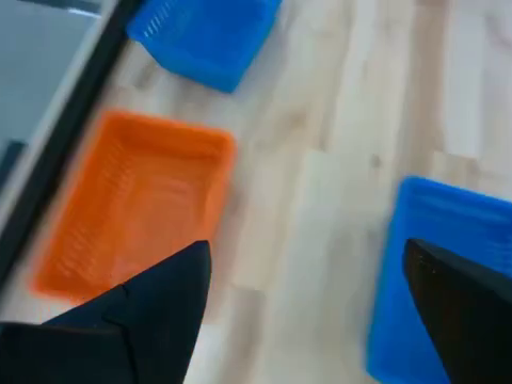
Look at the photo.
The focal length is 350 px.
Prompt: The orange basket located at (142, 207): how far in front of the fingers, along the direction the hand points? Tell me briefly.
Response: Around 199 millimeters to go.

Prompt: 100 millimeters forward along the gripper axis — would that still leave it short of the blue basket located at (489, 228)? Reply YES or NO.
Response: YES

Prompt: Could you work out how far sideways the hand must move to line up with the blue basket located at (489, 228)? Answer in a sentence.
Response: It's 179 millimeters to the right.

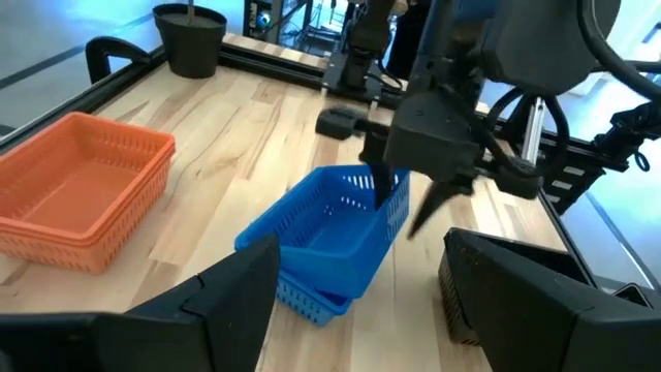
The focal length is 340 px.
Prompt: The orange basket located at (84, 175): how far in front of the fingers, along the direction the hand points? Tell me briefly.
Response: Around 256 millimeters to go.

Prompt: 160 millimeters forward along the gripper axis — would that still leave it short of the blue basket located at (320, 306)? Reply YES or NO.
Response: NO

Prompt: Could you work out how far sideways the hand must move to line up with the orange basket located at (84, 175)? Answer in a sentence.
Response: It's 290 millimeters to the left.

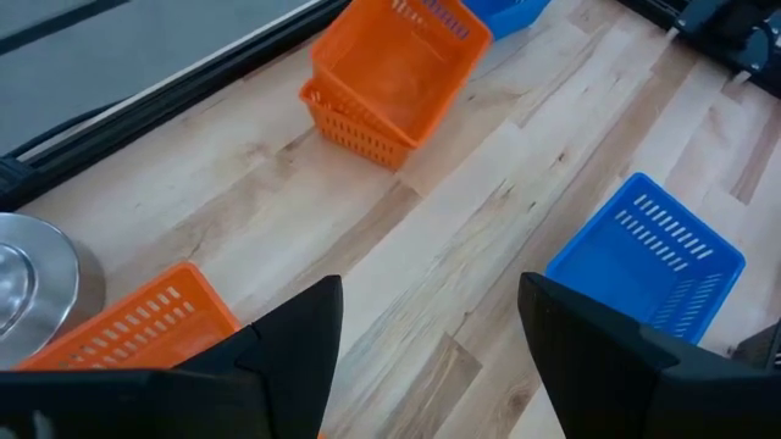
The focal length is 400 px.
Prompt: The blue basket located at (647, 260): how far in front of the fingers, along the direction the hand points? Tell me briefly.
Response: Around 250 millimeters to go.

Prompt: 80 millimeters forward along the gripper axis — would that still leave it short of the orange basket located at (172, 318)? Reply YES or NO.
Response: YES

Prompt: Could you work out how far sideways the hand must move to line up with the orange basket located at (172, 318)? Answer in a sentence.
Response: It's 171 millimeters to the left.

